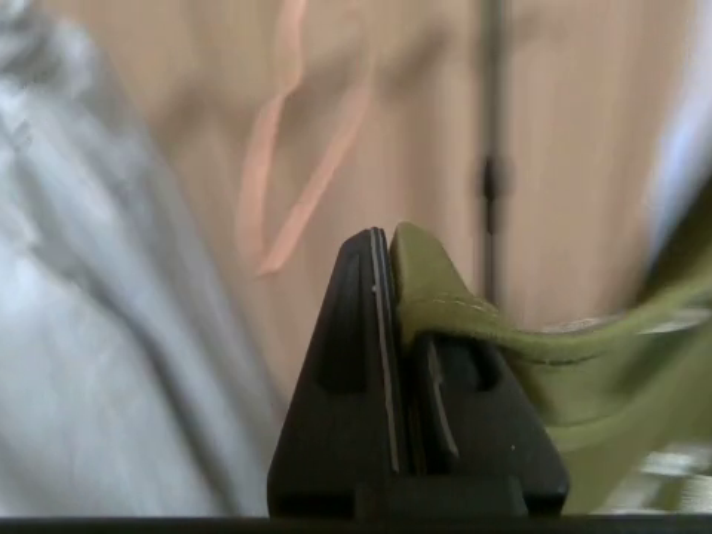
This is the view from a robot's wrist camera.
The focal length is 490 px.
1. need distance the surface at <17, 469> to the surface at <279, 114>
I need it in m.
0.509m
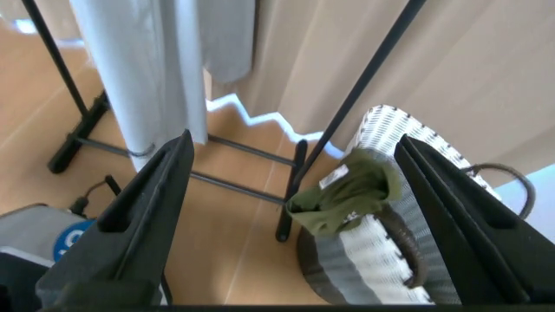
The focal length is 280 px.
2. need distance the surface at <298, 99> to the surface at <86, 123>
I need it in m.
0.684m
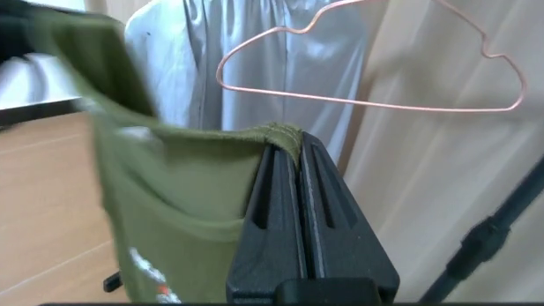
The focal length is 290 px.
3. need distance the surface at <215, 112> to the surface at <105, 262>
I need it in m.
0.809m
